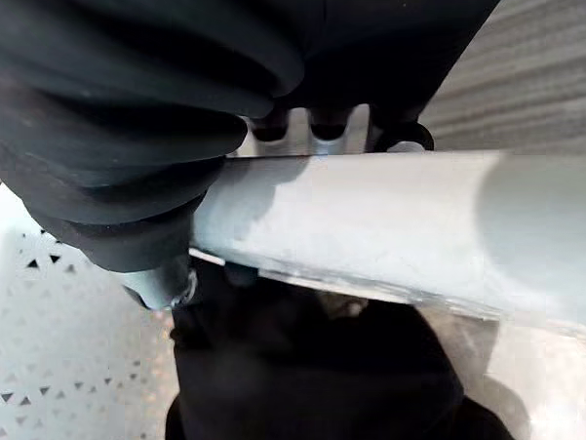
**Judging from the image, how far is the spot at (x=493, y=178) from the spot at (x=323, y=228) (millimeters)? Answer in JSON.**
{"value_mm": 36}

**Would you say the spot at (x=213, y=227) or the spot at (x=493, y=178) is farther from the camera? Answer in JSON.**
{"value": "spot at (x=213, y=227)"}

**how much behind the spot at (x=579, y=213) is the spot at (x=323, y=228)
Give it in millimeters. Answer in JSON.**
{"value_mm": 23}

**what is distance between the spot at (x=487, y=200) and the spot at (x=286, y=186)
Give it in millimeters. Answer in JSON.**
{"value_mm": 44}

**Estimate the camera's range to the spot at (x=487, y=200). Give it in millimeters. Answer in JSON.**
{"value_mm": 55}

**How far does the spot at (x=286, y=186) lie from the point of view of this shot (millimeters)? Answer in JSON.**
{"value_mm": 77}

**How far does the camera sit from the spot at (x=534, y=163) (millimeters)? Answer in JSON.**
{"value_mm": 55}

